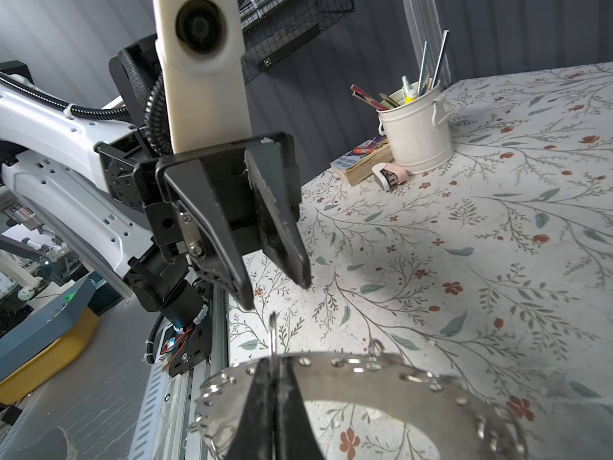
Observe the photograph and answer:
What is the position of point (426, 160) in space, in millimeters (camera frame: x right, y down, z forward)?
(194, -109, 451)

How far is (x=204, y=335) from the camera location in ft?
1.282

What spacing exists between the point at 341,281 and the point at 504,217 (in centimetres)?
19.8

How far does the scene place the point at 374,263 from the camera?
1.172ft

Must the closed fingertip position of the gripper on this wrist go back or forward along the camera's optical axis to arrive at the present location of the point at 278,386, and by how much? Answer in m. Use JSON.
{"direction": "back", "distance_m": 0.017}

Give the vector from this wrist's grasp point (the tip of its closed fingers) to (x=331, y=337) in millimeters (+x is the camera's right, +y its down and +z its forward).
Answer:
(39, 66, 207)

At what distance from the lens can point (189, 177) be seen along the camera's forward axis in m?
0.126

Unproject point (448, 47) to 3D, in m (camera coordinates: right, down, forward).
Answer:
(0.355, -0.434, 0.692)

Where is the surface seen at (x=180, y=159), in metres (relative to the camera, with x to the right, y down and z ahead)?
(-0.073, -0.038, 0.139)

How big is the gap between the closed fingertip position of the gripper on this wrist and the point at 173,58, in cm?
13.0

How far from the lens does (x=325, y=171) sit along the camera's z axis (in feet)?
2.243

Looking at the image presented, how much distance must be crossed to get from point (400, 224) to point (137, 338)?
0.535 m

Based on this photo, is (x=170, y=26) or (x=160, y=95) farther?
(x=160, y=95)

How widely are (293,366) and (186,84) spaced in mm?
134

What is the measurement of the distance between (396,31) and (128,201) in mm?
758

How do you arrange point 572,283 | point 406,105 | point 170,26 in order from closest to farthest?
point 170,26 < point 572,283 < point 406,105

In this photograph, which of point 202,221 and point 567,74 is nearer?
point 202,221

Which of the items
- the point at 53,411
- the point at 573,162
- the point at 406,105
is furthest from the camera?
the point at 53,411

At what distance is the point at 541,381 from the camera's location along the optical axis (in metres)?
0.204

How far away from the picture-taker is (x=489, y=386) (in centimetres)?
21.3

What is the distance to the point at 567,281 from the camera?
0.808ft

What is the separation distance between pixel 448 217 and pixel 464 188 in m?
0.059

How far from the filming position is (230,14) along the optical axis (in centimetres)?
10.8

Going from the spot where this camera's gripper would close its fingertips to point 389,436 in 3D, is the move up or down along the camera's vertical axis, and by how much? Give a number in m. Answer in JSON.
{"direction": "down", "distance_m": 0.102}

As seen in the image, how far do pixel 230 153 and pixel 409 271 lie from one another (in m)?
0.256

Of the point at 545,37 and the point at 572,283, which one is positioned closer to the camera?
the point at 572,283

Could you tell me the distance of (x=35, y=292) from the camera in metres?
0.931
